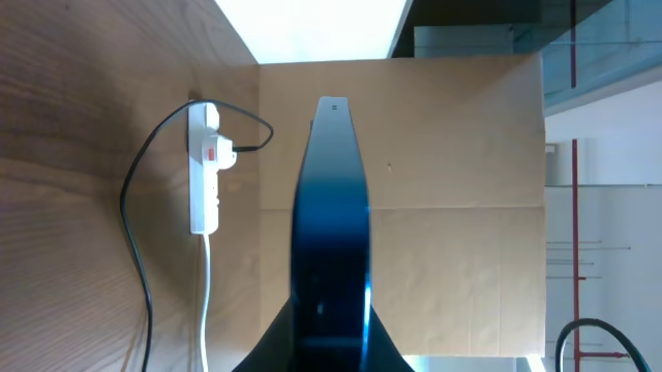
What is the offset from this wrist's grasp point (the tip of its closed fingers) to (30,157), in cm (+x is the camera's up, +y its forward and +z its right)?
(5.5, 15.3, -22.5)

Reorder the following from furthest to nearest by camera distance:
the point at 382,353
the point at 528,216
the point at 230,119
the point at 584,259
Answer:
the point at 584,259 > the point at 528,216 > the point at 230,119 > the point at 382,353

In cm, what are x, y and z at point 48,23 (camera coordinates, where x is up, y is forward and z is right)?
(12.9, 26.2, -22.5)

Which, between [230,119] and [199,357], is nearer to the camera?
[199,357]

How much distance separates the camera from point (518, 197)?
2.954ft

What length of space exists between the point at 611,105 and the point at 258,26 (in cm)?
246.7

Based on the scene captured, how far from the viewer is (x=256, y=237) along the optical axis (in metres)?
0.924

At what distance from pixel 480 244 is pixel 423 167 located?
0.258 m

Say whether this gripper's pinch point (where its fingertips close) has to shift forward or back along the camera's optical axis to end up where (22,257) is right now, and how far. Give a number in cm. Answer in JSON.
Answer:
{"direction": "forward", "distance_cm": 14.6}

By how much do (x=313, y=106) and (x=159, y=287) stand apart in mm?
650

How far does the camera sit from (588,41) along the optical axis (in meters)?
2.949

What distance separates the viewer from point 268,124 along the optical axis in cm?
93.9

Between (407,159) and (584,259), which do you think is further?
(584,259)

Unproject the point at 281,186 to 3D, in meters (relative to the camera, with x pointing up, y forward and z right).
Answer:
(-0.001, 0.959, -0.146)

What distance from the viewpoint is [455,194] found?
0.915 meters

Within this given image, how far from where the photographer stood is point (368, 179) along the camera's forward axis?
0.935 metres

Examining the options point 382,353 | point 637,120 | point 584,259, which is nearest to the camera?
point 382,353

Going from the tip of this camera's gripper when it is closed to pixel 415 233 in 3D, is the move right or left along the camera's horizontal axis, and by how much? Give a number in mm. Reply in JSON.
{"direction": "right", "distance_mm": 227}

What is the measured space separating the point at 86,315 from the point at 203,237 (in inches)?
10.51

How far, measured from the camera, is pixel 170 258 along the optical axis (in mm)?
459

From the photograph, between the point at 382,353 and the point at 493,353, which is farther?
the point at 493,353

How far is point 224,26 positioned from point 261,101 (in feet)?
0.953

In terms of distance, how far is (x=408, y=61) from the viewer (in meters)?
0.922

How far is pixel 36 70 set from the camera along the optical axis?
0.831ft

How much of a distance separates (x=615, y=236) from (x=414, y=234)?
3.115 meters

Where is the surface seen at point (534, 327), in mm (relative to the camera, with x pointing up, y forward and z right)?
(-379, 895, 541)

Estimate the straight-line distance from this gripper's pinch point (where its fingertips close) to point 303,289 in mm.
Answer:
44
